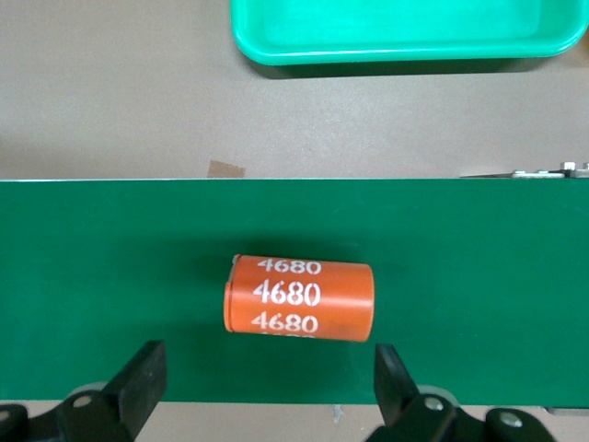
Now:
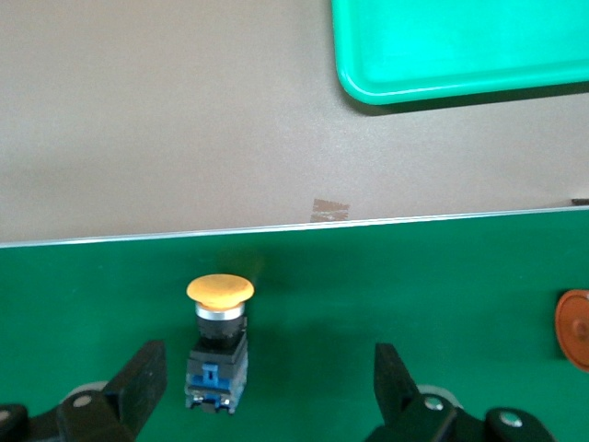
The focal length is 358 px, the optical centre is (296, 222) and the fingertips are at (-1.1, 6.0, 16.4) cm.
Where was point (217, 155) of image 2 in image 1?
[114, 107]
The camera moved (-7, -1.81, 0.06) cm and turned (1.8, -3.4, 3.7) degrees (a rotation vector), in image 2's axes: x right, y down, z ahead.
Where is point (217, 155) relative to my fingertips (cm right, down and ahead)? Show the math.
In image 1: (114, 107)
Lens distortion: small
Corrected for the turn = (114, 107) rotated by (-1.8, 3.4, -3.7) degrees = (135, 133)
Parallax in x = 135 - 217 = -82 px
Pixels from centre = 135 - 296 = -161 px
Depth = (focal length * move right - pixels from centre * move ahead) / parallax = (358 * (-7) - (-161) * 0.06) / (-82) = (-2506 - (-9.66)) / (-82) = -2496.34 / (-82) = 30.4 cm
Right of the camera = (x - centre x) * depth / focal length = (217 - 296) * 30.4 / 358 = -6.7 cm
Down from the camera = (y - centre y) * depth / focal length = (155 - 222) * 30.4 / 358 = -5.7 cm
Offset = (right, down, depth) - fingertips = (-6.7, -5.7, 30.4) - (-1.1, 6.0, 16.4) = (-5.6, -11.7, 14.0) cm
Between the fingers? no
